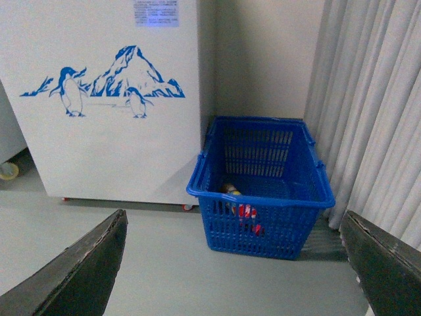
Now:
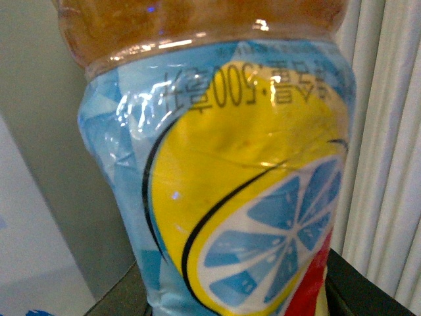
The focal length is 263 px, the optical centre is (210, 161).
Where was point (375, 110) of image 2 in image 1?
out of view
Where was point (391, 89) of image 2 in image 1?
out of view
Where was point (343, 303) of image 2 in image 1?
on the gripper
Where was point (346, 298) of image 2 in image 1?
on the gripper
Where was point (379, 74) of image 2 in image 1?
out of view
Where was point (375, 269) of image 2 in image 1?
out of view
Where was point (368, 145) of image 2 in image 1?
out of view
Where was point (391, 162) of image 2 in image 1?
out of view
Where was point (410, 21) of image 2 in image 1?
out of view
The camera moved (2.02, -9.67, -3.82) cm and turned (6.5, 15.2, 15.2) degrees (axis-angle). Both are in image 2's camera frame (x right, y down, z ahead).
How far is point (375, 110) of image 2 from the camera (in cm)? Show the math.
Same point in image 1: out of view, so can't triangulate
Estimated depth ≈ 35.7 cm
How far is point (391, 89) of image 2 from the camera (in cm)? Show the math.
Same point in image 1: out of view, so can't triangulate
Estimated depth ≈ 32.8 cm
